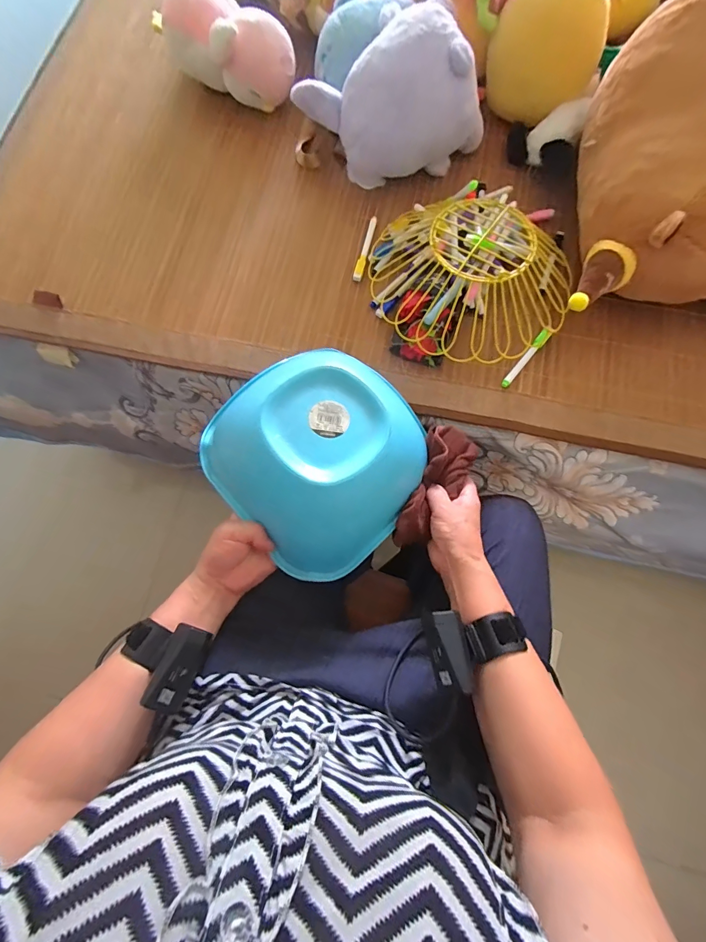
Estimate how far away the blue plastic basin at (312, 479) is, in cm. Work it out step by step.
Edge pixels: (255, 375), (385, 540)
Real size across the line of sight ≈ 23.8 cm
Size in pixels = √((385 − 255)² + (540 − 375)²) = 210 px
Focal length ≈ 390 px
Distance = focal length × real size / size in pixels = 390 × 23.8 / 210 = 44.2 cm
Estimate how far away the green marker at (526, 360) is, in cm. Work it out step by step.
Edge pixels: (550, 329), (501, 387)
Real size across the line of sight ≈ 10.4 cm
Size in pixels = √((550 − 501)² + (387 − 329)²) = 76 px
Distance = focal length × real size / size in pixels = 390 × 10.4 / 76 = 53.4 cm
